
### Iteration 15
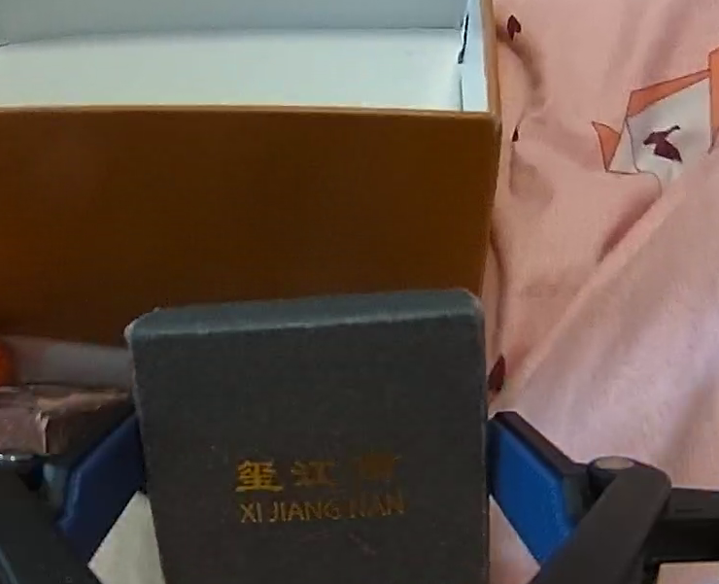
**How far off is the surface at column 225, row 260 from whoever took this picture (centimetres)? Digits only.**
22.1

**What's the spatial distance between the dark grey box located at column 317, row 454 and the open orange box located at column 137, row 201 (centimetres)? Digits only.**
11.0

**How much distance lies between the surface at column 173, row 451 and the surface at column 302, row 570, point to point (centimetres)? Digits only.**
3.2


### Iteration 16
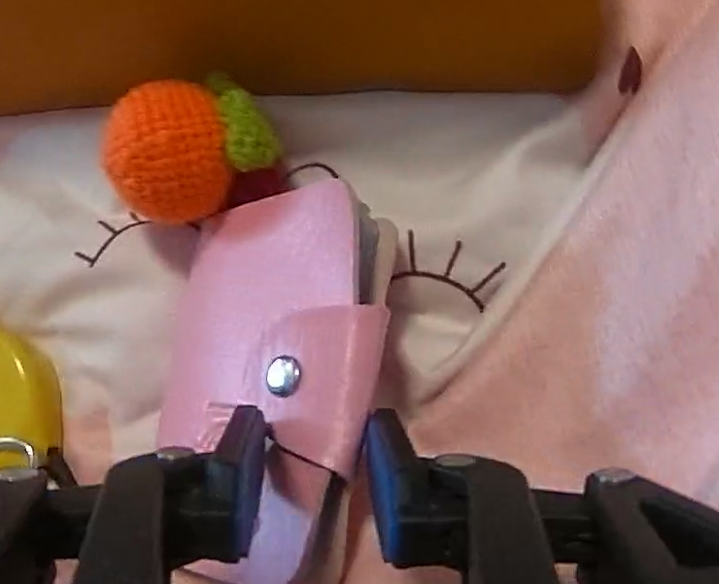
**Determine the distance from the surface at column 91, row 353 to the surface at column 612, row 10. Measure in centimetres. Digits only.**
19.3

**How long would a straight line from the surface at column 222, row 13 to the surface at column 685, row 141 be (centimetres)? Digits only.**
12.9

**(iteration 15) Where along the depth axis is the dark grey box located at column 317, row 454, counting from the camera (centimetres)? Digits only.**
12.8

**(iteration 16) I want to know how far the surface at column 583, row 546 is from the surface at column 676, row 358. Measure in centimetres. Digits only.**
8.5

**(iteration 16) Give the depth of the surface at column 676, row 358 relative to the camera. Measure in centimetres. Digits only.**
15.6

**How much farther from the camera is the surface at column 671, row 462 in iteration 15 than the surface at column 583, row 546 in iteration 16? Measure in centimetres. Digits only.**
9.4

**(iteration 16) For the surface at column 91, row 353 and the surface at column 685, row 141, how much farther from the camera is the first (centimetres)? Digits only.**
5.9

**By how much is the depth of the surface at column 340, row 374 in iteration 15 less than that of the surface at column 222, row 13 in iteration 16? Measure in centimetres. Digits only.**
6.1

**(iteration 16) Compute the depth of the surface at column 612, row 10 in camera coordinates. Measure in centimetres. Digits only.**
19.6

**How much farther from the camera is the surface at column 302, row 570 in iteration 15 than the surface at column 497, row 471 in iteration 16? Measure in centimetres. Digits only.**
2.2

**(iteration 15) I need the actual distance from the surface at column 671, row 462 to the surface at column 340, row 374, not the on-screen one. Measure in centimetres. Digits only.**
10.4

